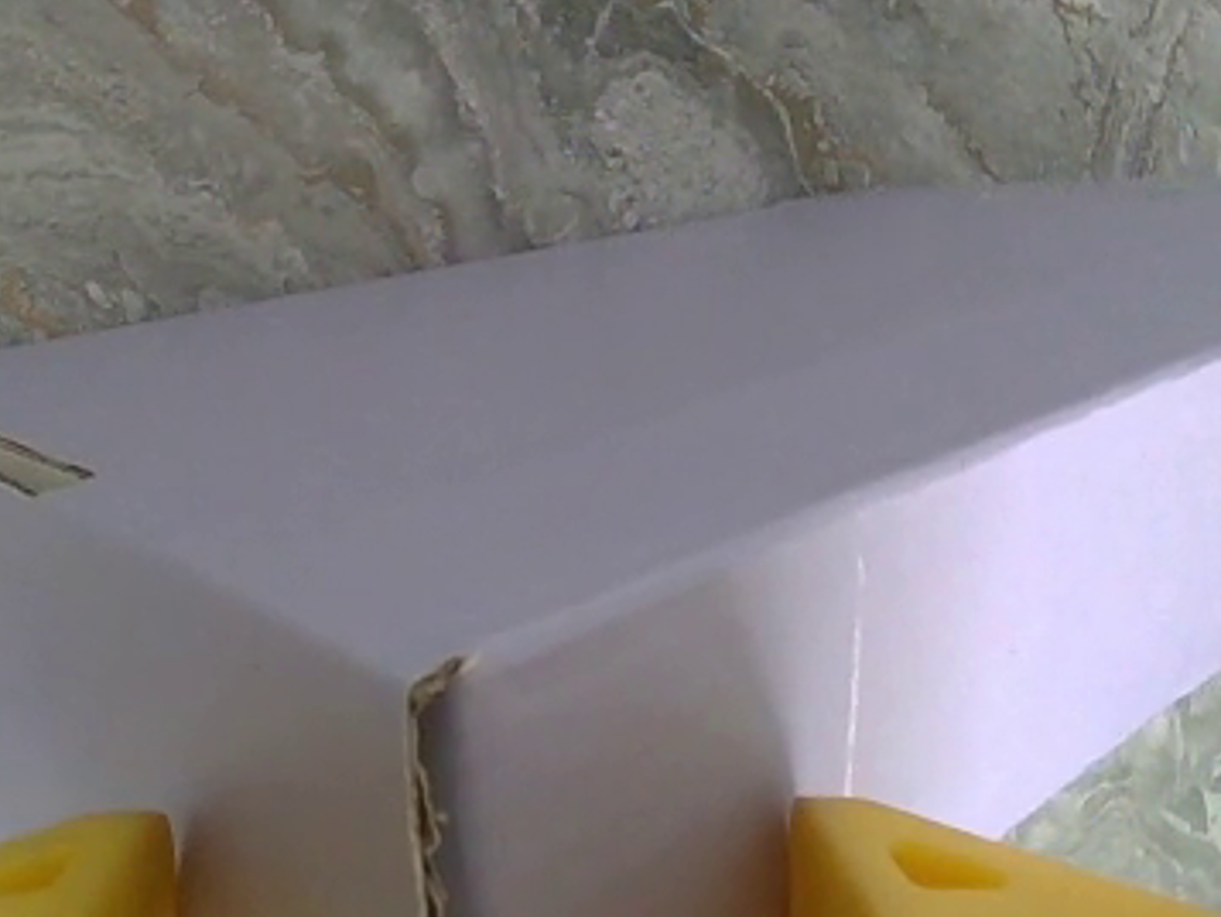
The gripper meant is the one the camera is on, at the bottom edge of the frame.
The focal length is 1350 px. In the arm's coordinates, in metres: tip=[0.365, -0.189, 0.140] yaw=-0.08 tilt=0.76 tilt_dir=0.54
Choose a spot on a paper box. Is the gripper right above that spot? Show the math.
Paper box: at (477, 590)
Where the gripper would land: (470, 883)
Error right in the image ≈ -0.008 m
Error up in the image ≈ 0.023 m
Image right, in the arm's axes = (cos(yaw), sin(yaw)) = (cos(-0.08), sin(-0.08)) = (0.997, -0.080)
Image up, in the arm's axes = (-sin(yaw), cos(yaw)) = (0.080, 0.997)
Move = error right × image right + error up × image up = -0.008 × (0.997, -0.080) + 0.023 × (0.080, 0.997) = (-0.006, 0.024) m
New position = tip + move = (0.365, -0.189) + (-0.006, 0.024) = (0.359, -0.165) m
Distance to move = √((-0.006)² + 0.024²) = 0.025 m
Lined up (within 0.02 m)? 0.025 ≥ 0.02, so no
